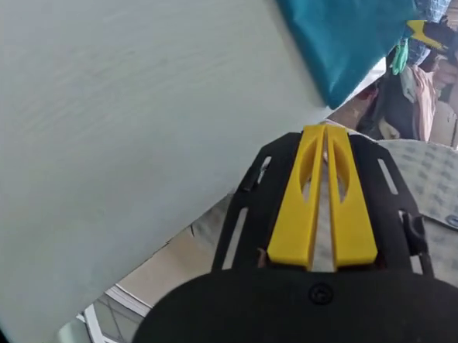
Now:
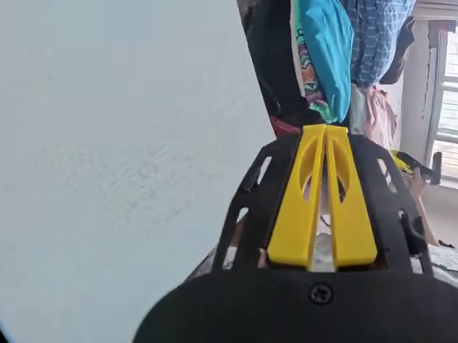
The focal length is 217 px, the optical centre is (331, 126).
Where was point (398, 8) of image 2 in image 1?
[440, 0]
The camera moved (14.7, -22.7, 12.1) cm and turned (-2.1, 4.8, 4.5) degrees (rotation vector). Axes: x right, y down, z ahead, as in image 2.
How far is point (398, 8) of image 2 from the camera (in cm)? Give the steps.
In image 1: (440, 0)
Lens distortion: too large to triangulate
Depth: about 89.6 cm
